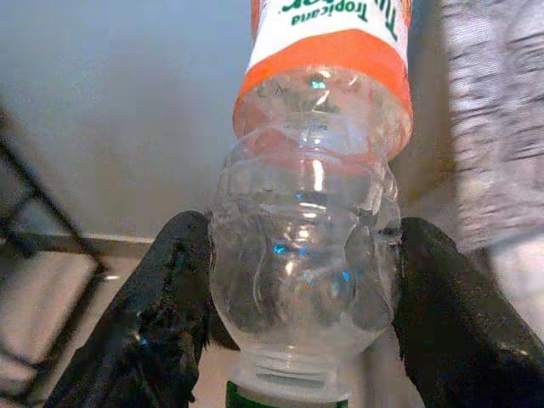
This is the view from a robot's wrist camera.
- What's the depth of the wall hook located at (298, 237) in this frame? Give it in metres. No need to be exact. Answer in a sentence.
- The camera can't see the wall hook from here.
